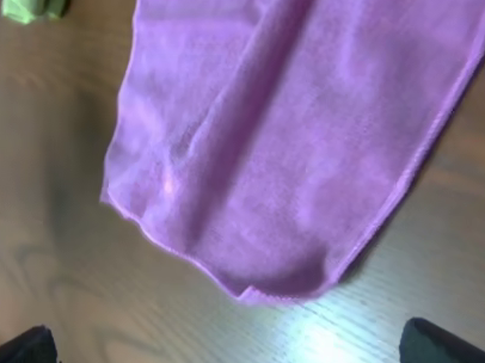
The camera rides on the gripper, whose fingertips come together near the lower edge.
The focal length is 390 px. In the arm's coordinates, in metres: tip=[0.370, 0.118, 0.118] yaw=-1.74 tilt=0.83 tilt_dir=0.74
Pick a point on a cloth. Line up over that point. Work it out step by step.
Cloth: pixel (295, 139)
Spot straight below the gripper: (389, 288)
Offset right in the image: about -0.051 m
Offset up in the image: about 0.081 m
Image right, in the arm's axes = (cos(yaw), sin(yaw)) = (cos(-1.74), sin(-1.74)) = (-0.168, -0.986)
Image up, in the arm's axes = (-sin(yaw), cos(yaw)) = (0.986, -0.168)
Move = offset right * image right + offset up * image up = -0.051 * (-0.168, -0.986) + 0.081 * (0.986, -0.168) = (0.088, 0.037) m
Goal = tip + move = (0.370, 0.118) + (0.088, 0.037) = (0.458, 0.155) m
Length of the move = sqrt(0.088^2 + 0.037^2) = 0.095 m
Lined up before moving (within 0.02 m)? 0.095 >= 0.02, so no
